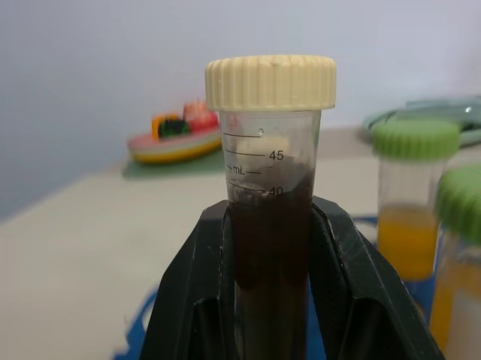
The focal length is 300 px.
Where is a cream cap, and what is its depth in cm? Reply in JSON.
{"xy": [266, 82], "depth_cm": 6.6}
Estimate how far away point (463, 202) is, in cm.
8.4
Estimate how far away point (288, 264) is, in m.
0.081
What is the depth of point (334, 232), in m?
0.071
